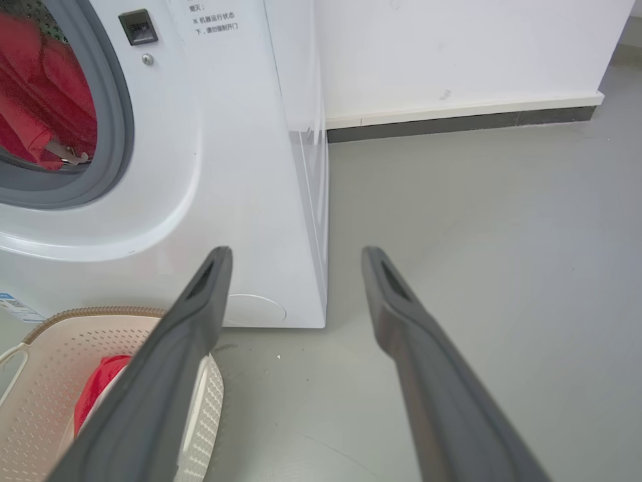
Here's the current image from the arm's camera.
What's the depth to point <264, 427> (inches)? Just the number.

19.0

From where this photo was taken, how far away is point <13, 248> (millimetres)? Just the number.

411

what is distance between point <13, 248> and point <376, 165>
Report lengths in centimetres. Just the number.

76.3

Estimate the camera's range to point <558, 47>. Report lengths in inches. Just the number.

30.0

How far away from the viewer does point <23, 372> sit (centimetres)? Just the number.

42.8

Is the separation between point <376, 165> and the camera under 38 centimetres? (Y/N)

N

